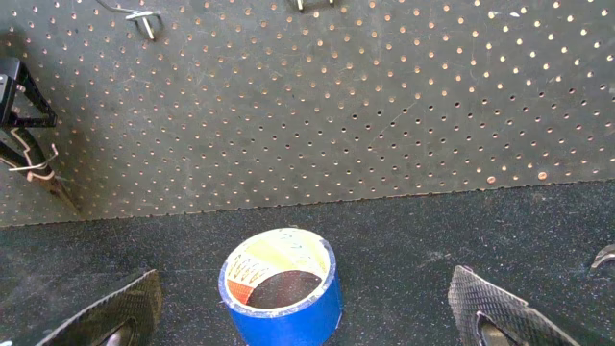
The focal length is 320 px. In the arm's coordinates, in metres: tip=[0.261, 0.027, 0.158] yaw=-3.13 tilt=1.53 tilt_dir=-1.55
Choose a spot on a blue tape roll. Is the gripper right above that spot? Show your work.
Blue tape roll: at (302, 323)
Going straight down, the gripper lands: below the image
Gap right in the image ≈ -0.024 m
Gap up in the image ≈ 0.064 m
Image right, in the arm's axes = (cos(yaw), sin(yaw)) = (cos(-3.13), sin(-3.13)) = (-1.000, -0.012)
Image up, in the arm's axes = (-sin(yaw), cos(yaw)) = (0.012, -1.000)
Move = gap right × image right + gap up × image up = -0.024 × (-1.000, -0.012) + 0.064 × (0.012, -1.000) = (0.025, -0.064) m
Goal = tip + move = (0.261, 0.027) + (0.025, -0.064) = (0.286, -0.037) m
Length of the move = √(0.025² + (-0.064)²) = 0.069 m
Lined up (within 0.02 m)? 0.069 ≥ 0.02, so no
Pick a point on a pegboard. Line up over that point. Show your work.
Pegboard: at (363, 99)
Going straight down, the gripper lands: below the image
Gap right in the image ≈ 0.050 m
Gap up in the image ≈ 0.247 m
Image right, in the arm's axes = (cos(yaw), sin(yaw)) = (cos(-3.13), sin(-3.13)) = (-1.000, -0.012)
Image up, in the arm's axes = (-sin(yaw), cos(yaw)) = (0.012, -1.000)
Move = gap right × image right + gap up × image up = 0.050 × (-1.000, -0.012) + 0.247 × (0.012, -1.000) = (-0.047, -0.248) m
Goal = tip + move = (0.261, 0.027) + (-0.047, -0.248) = (0.214, -0.221) m
Length of the move = √((-0.047)² + (-0.248)²) = 0.252 m
Lined up before moving (within 0.02 m)? 0.252 ≥ 0.02, so no
